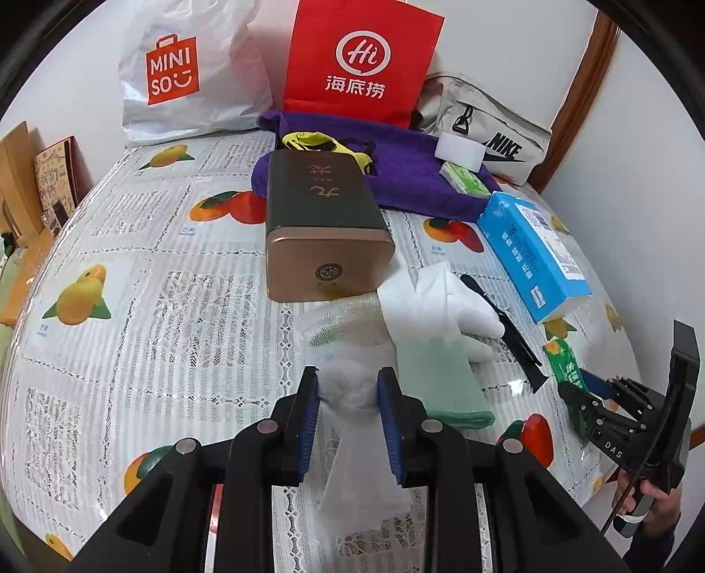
[INFO] farther one between the spot at pixel column 382, row 81 and the spot at pixel column 308, row 297: spot at pixel column 382, row 81
[INFO] the spot at pixel column 360, row 336 distance to camera (mm): 188
[INFO] depth at the spot at pixel column 292, row 81 (mm): 316
[INFO] lens-to-spot at pixel column 296, row 179 distance (mm): 178
[INFO] depth gap the spot at pixel column 426, row 222 vs the spot at pixel column 346, row 442 (mm): 176
[INFO] measured distance the spot at pixel column 346, row 442 to the spot at pixel column 292, row 81 (mm): 478
[INFO] est. distance the spot at pixel column 308, row 297 to the spot at pixel column 382, row 81 (mm): 393
